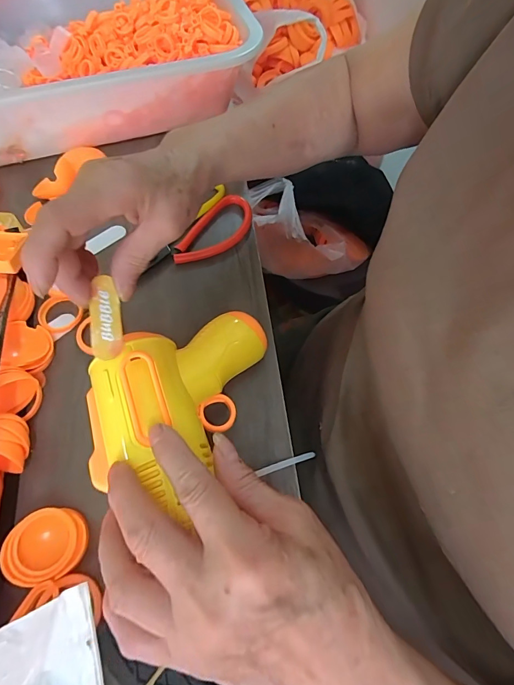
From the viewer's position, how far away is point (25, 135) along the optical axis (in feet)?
1.085

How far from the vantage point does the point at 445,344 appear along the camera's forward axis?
7.07 inches

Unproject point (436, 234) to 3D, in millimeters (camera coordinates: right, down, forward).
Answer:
(91, -58, 188)

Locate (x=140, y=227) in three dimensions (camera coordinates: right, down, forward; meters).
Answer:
(-0.068, -0.069, 0.205)

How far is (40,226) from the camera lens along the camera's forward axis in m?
0.162

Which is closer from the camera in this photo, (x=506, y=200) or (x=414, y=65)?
(x=506, y=200)

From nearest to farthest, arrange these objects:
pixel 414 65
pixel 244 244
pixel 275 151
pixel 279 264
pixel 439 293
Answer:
pixel 439 293, pixel 414 65, pixel 275 151, pixel 244 244, pixel 279 264

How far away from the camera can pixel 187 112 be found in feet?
1.207

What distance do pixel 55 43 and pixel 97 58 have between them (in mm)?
50

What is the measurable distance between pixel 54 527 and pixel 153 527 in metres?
0.107

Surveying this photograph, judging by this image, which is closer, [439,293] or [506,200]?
[506,200]

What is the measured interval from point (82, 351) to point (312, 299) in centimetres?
42.8

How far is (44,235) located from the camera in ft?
0.537

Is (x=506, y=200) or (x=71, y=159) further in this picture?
(x=71, y=159)

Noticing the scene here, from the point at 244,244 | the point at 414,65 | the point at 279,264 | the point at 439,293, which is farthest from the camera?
the point at 279,264

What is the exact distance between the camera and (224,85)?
34.7cm

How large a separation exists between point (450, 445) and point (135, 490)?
14.6cm

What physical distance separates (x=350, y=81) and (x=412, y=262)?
0.186 metres

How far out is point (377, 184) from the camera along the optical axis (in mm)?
563

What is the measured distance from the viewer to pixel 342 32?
0.609m

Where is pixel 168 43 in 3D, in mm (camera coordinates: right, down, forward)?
(-97, -330, 358)

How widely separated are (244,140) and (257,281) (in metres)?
0.121

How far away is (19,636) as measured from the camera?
0.185m
